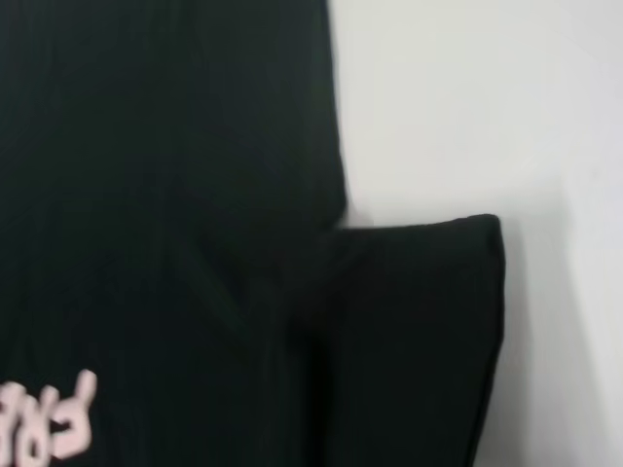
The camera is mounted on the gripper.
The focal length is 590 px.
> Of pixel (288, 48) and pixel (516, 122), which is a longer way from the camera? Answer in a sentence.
I think pixel (288, 48).
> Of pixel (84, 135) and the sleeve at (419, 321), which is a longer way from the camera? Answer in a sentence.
I think pixel (84, 135).
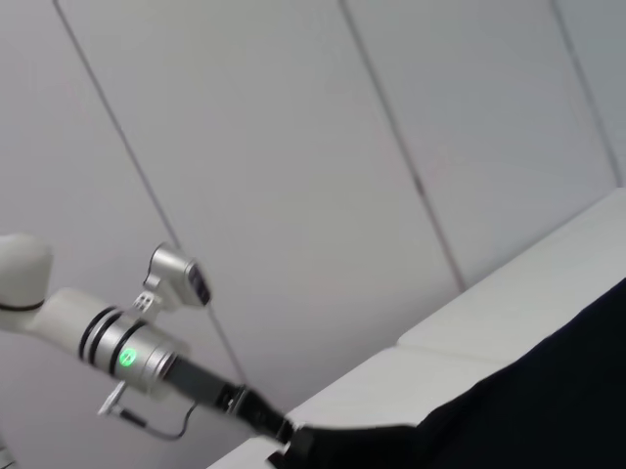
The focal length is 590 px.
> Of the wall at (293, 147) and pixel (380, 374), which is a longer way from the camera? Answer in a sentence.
I think the wall at (293, 147).
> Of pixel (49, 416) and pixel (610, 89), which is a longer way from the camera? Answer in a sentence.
I think pixel (610, 89).
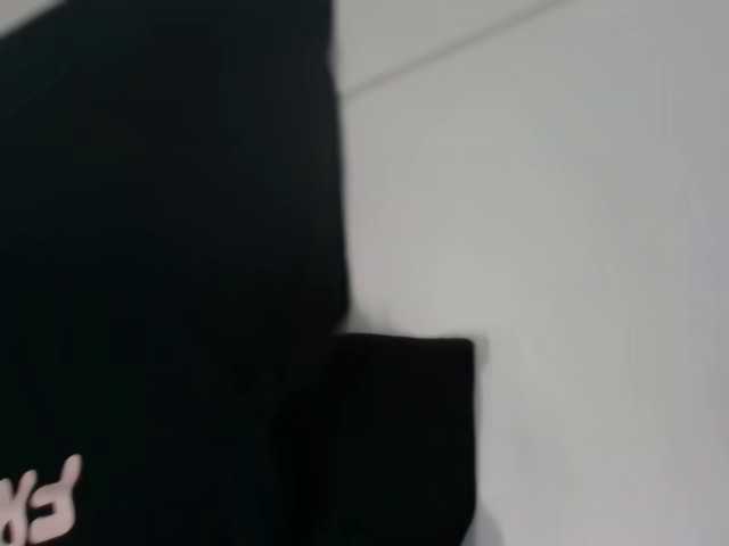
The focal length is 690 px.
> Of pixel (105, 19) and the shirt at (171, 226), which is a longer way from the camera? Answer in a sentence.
I think pixel (105, 19).
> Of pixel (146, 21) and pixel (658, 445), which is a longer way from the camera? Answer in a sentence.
I think pixel (146, 21).
